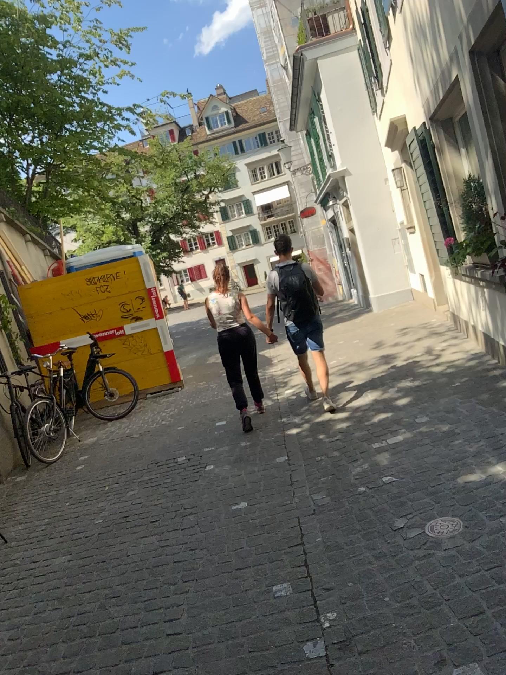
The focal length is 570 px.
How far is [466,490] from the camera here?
9.92ft

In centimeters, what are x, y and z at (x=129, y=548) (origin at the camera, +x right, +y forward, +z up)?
(-76, 343, -129)

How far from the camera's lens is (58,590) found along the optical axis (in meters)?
3.10

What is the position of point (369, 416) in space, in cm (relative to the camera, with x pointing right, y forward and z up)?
(98, 482, -69)

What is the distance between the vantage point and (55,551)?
3.64m

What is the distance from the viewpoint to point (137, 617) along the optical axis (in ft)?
8.77

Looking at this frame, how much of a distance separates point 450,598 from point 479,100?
319 cm

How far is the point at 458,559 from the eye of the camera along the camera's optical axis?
2.47 meters

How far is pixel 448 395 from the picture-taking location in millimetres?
4703

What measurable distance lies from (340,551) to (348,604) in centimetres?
43

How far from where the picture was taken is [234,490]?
400cm

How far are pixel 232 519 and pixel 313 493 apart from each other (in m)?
0.54

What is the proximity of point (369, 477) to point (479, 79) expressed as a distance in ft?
9.02

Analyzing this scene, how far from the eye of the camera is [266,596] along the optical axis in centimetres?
260

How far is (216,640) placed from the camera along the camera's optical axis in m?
2.37

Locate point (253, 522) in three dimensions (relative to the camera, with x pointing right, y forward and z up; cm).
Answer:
(-1, 341, -112)
